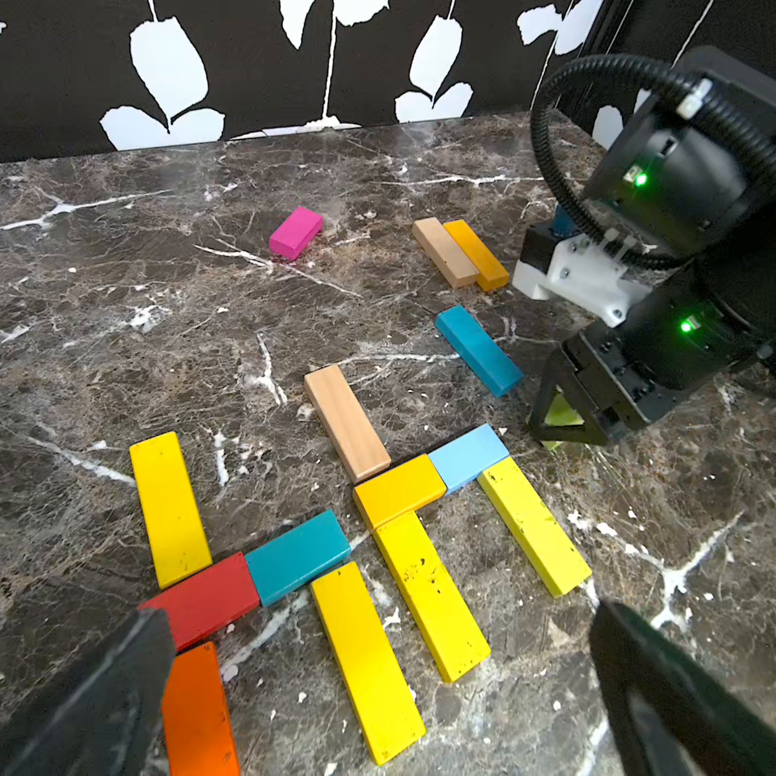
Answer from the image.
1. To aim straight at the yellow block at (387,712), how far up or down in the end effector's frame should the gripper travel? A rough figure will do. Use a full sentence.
In the wrist view, the vertical jog that puts the tool tip in line with the yellow block at (387,712) is 0.16m down.
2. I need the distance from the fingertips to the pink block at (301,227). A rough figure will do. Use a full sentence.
Measured from the fingertips, the pink block at (301,227) is 0.40m away.
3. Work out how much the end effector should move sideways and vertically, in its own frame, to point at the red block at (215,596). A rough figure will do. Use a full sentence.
The alignment correction needed for the red block at (215,596) in the end effector's frame is 0.09m left and 0.13m down.
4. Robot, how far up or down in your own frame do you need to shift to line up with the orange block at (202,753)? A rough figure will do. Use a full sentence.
In the eye-in-hand camera, the up/down gap between the gripper's aim and the orange block at (202,753) is 0.16m down.
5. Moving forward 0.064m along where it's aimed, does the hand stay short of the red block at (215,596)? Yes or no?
Yes
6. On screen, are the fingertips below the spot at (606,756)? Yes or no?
No.
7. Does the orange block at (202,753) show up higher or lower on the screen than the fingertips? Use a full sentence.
In the image, the orange block at (202,753) appears lower than the fingertips.
